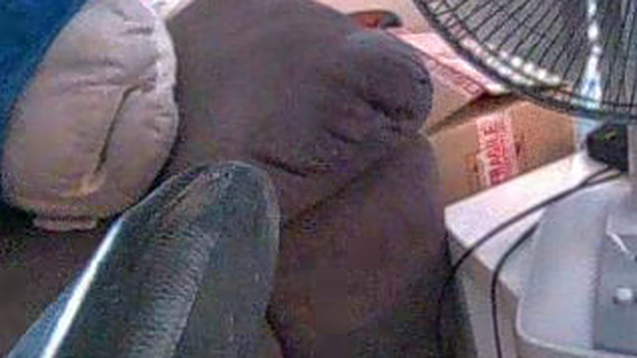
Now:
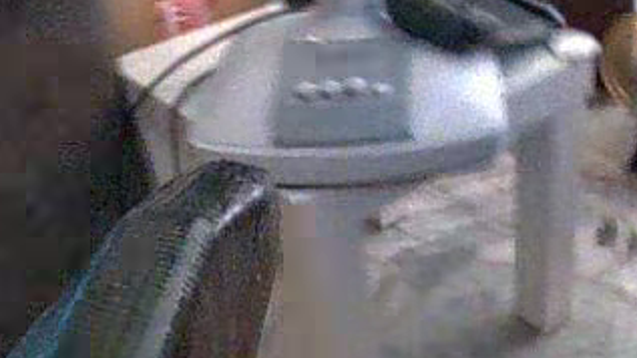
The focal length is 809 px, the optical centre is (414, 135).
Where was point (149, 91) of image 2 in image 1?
[471, 252]
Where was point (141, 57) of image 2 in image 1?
[461, 211]
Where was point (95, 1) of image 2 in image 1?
[431, 171]
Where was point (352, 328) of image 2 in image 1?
out of view
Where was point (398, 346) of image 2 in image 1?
out of view
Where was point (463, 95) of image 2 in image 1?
out of view
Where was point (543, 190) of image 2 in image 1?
out of view
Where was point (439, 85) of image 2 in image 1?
out of view
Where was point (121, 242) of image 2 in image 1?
on the gripper
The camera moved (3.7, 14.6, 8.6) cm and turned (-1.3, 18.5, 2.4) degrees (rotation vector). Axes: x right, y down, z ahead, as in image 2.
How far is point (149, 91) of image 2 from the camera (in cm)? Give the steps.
In image 1: (471, 252)
Lens distortion: small
Corrected for the turn = (471, 252) rotated by (1.3, -18.5, -2.4) degrees = (210, 239)
Disparity in y = 239 - 91 = 148 px
Pixels from centre = 239 - 135 = 104 px
Depth = (focal length · move down - pixels from centre · move ahead) / disparity = (809 · 14.6 - 104 · 8.6) / 148 = (11811.4 - 894.4) / 148 = 10917 / 148 = 73.8 cm
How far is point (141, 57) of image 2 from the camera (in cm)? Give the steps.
In image 1: (461, 211)
Lens distortion: small
Corrected for the turn = (461, 211) rotated by (1.3, -18.5, -2.4) degrees = (198, 198)
Disparity in y = 198 - 57 = 141 px
Pixels from centre = 198 - 135 = 63 px
Depth = (focal length · move down - pixels from centre · move ahead) / disparity = (809 · 14.6 - 63 · 8.6) / 141 = (11811.4 - 541.8) / 141 = 11269.6 / 141 = 79.9 cm
